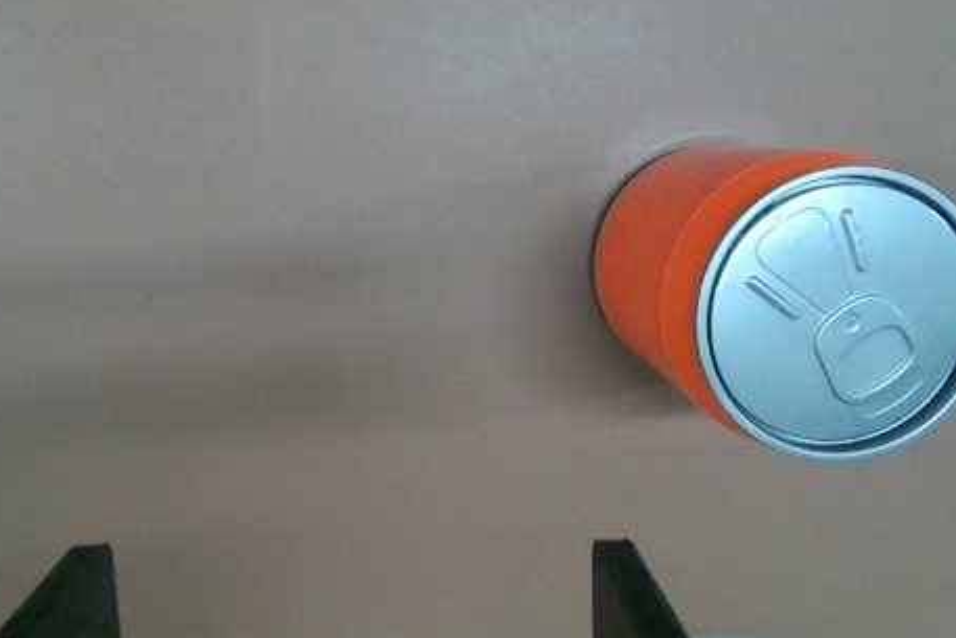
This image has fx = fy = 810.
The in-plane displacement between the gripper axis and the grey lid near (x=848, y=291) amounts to 25.2 cm right and 1.0 cm up.
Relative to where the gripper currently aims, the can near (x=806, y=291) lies 23.0 cm right and 1.0 cm up.
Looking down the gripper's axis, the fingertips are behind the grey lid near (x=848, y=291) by 27.4 cm.
